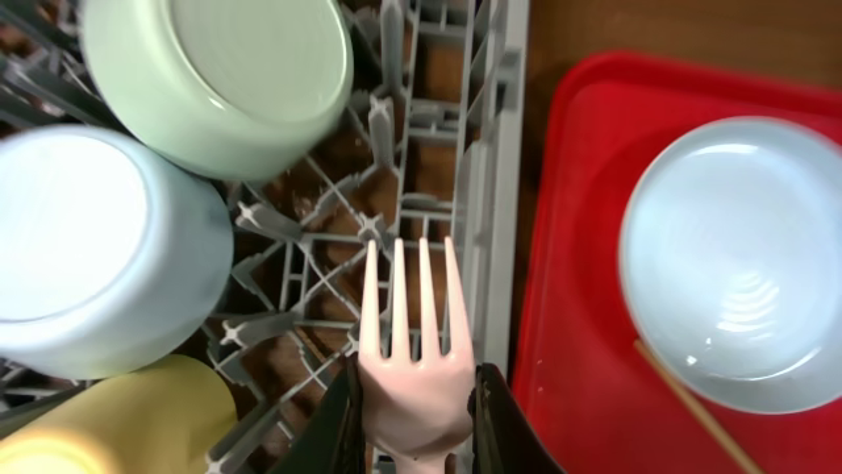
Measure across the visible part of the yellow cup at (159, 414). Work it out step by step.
Physical span ≈ 7.9 cm
Endpoints: (46, 414), (234, 414)
Span in pixels = 234 − 46 = 188 px
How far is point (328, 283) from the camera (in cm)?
24.0
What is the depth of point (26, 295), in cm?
17.3
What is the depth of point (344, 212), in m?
0.268
